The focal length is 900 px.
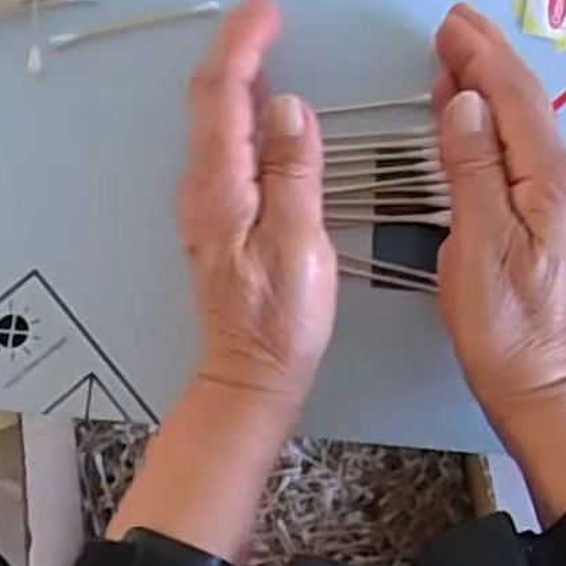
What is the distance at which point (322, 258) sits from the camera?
0.309 m

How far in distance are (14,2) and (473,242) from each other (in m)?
0.224

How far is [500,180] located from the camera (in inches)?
12.21

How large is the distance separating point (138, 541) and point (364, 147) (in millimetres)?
187

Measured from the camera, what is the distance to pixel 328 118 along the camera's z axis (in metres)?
0.393

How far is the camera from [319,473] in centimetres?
74.8

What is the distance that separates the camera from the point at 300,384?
0.321 m

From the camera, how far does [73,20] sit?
0.384 metres

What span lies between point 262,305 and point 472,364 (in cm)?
7.8

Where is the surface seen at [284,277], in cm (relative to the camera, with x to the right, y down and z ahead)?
(0.1, -0.2, 30.2)

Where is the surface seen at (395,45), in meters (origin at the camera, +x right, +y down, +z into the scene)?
(0.049, -0.104, 0.382)

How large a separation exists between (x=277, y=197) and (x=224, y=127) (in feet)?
0.102

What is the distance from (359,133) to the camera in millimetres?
389

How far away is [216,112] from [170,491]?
129mm

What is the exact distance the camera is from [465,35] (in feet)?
1.105

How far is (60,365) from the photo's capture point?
38.5 cm

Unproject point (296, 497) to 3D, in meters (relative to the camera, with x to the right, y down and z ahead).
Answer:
(0.012, 0.175, 0.750)
